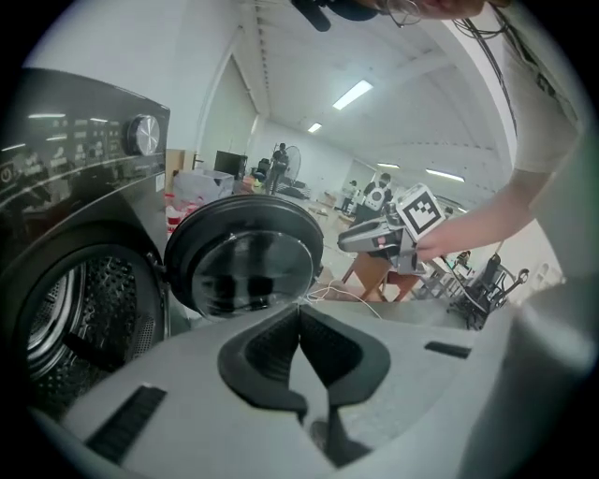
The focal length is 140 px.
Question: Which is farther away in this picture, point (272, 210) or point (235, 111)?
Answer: point (235, 111)

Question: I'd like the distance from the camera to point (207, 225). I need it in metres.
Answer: 0.25 m

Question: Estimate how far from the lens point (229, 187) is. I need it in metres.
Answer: 1.58 m

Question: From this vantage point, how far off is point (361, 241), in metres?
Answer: 0.25 m

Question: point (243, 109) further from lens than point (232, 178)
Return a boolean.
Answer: true

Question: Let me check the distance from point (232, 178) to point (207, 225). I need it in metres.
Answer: 1.62 m

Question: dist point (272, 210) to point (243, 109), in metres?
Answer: 4.21 m

